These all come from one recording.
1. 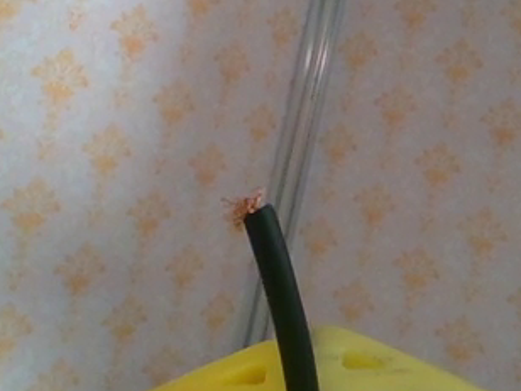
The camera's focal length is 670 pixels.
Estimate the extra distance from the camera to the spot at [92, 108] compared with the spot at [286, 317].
About 57.9 cm
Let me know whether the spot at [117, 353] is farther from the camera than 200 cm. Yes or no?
No
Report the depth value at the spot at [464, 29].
About 75.0 cm
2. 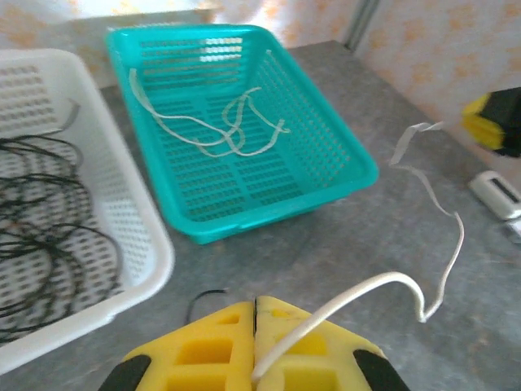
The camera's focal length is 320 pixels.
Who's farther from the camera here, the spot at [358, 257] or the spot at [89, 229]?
The spot at [358, 257]
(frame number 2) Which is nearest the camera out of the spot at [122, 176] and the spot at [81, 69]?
The spot at [122, 176]
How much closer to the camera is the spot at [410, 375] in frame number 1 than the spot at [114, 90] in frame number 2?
45.3 cm
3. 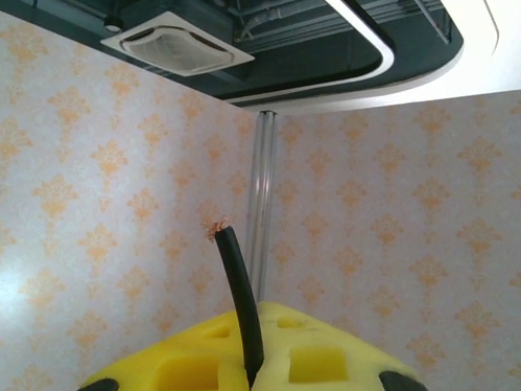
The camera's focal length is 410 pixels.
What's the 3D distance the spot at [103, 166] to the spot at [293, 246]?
About 39.8 cm
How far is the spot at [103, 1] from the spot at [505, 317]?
About 346.4 cm
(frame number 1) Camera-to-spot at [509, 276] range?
About 71.1 cm
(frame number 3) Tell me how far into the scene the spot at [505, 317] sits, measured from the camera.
About 59.5 cm
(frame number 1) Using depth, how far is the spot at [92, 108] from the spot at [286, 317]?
About 61.1 cm
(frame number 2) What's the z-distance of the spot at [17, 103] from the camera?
About 40.4 cm
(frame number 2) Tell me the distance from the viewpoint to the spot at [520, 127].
About 37.9 cm
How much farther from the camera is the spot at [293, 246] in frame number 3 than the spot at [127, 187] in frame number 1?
10.8 cm
